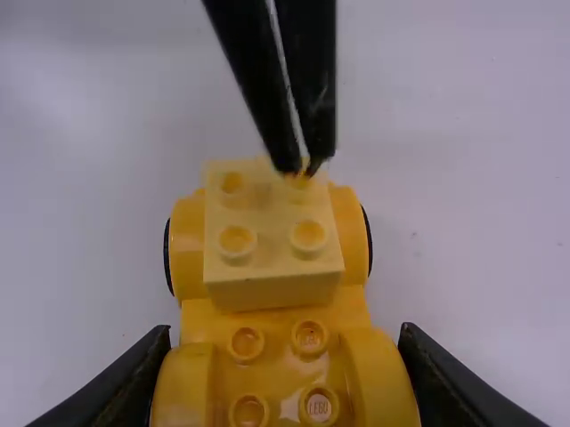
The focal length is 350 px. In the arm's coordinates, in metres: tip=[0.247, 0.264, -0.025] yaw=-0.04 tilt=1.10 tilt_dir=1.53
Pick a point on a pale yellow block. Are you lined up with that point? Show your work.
Pale yellow block: at (272, 261)
Where the gripper would land if lowered vertically: (288, 345)
Error right in the image ≈ -0.003 m
Error up in the image ≈ 0.012 m
Image right, in the arm's axes = (cos(yaw), sin(yaw)) = (cos(-0.04), sin(-0.04)) = (0.999, -0.040)
Image up, in the arm's axes = (-sin(yaw), cos(yaw)) = (0.040, 0.999)
Move = error right × image right + error up × image up = -0.003 × (0.999, -0.040) + 0.012 × (0.040, 0.999) = (-0.003, 0.012) m
Target = tip + move = (0.247, 0.264) + (-0.003, 0.012) = (0.244, 0.276) m
Distance to move = √((-0.003)² + 0.012²) = 0.012 m
Lined up (within 0.02 m)? 0.012 < 0.02, so yes
